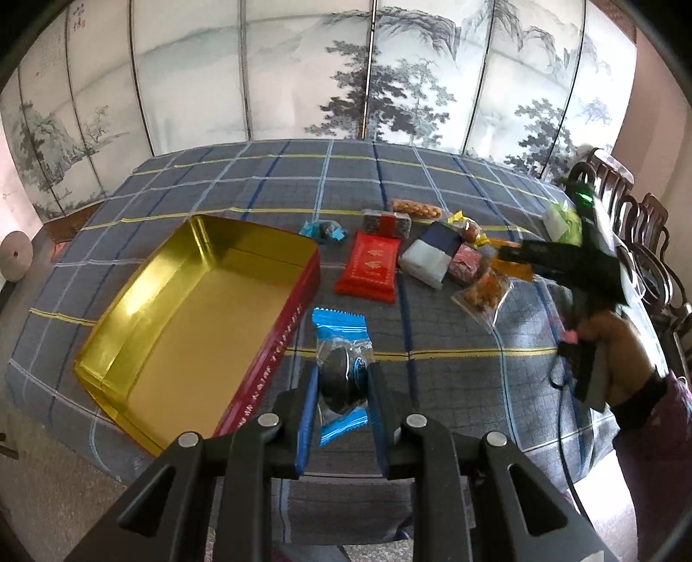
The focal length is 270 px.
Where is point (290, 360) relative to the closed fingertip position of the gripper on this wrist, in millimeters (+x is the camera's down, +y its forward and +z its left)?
(21, 97, 44)

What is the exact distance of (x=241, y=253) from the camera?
0.301 m

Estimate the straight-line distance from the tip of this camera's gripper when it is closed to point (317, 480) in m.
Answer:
0.110

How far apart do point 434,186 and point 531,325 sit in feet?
1.017

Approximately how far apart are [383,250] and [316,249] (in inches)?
3.60

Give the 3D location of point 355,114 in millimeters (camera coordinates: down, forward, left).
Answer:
(-735, 881, -58)

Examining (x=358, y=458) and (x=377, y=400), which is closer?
(x=377, y=400)

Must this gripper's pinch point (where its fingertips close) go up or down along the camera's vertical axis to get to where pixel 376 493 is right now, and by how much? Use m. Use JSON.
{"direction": "down", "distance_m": 0.112}

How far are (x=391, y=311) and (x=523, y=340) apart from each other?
0.527ft

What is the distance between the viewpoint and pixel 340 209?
1.232 feet

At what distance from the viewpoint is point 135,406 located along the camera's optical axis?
0.182 m

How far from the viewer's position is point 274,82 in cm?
76.8

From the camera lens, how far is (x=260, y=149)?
528 mm

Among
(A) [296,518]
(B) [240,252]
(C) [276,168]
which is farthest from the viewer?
(C) [276,168]

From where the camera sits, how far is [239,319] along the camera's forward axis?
0.253 meters

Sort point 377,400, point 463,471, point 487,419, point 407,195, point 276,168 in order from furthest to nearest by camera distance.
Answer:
1. point 276,168
2. point 407,195
3. point 487,419
4. point 377,400
5. point 463,471

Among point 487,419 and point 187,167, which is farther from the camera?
point 187,167

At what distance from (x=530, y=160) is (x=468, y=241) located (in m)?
1.212

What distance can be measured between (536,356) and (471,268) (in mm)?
130

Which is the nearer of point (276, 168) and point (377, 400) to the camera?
point (377, 400)

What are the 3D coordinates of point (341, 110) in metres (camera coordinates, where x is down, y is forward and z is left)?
(-0.751, 0.870, -0.004)

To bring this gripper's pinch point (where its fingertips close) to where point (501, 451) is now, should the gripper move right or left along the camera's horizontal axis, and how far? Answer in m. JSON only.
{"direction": "right", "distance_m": 0.044}

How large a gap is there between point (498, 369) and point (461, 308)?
0.079 meters

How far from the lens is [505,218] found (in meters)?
0.399

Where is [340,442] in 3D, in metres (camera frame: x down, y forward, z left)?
(0.113, 0.185, 0.001)

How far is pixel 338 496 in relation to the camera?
157 mm

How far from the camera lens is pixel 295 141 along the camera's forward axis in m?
0.560
